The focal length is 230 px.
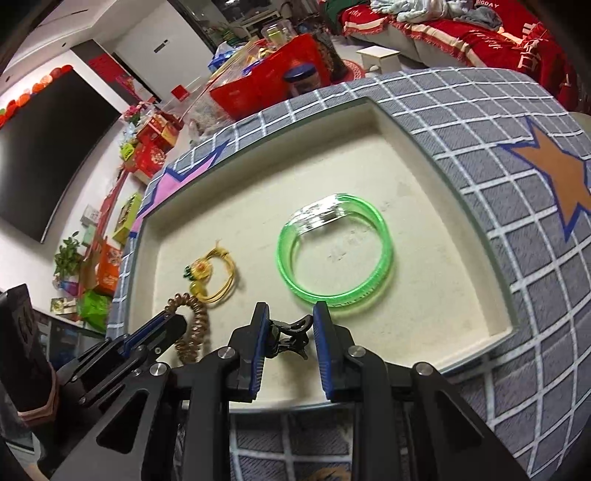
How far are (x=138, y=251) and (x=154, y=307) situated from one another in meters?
0.069

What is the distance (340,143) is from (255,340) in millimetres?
181

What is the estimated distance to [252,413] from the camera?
12.7 centimetres

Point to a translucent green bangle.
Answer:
[334, 255]

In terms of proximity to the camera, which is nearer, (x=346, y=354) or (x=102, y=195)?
(x=346, y=354)

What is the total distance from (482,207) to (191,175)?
349mm

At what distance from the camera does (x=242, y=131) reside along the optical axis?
0.290 m

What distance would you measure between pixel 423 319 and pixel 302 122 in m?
0.183

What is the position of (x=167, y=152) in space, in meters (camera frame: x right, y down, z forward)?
(-1.316, -1.091, 2.036)

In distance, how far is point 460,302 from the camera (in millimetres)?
103

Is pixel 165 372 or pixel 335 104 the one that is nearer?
pixel 165 372

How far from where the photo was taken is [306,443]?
10.5 cm

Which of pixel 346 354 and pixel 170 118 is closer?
pixel 346 354

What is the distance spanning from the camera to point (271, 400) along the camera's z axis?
126mm

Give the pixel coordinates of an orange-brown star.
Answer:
[558, 174]

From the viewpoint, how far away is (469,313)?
98 mm

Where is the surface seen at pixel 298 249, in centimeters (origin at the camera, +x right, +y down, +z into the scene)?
(0.6, -0.2, 16.4)

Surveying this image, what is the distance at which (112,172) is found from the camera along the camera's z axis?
5.777 ft

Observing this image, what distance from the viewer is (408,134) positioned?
0.423ft
